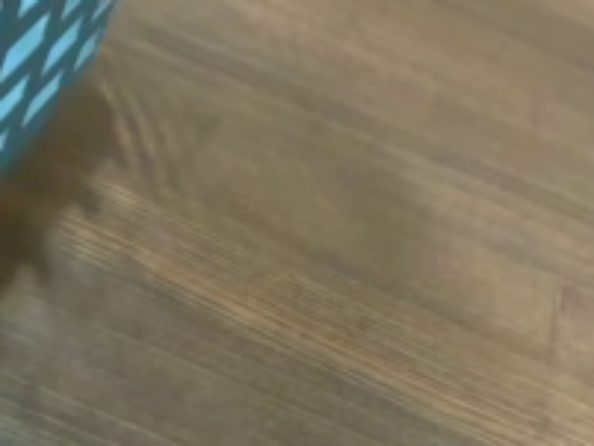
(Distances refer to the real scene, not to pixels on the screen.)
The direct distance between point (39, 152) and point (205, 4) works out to 14.3 centimetres.
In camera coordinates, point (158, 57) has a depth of 43.1 centimetres.
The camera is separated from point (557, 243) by 43.7 centimetres.
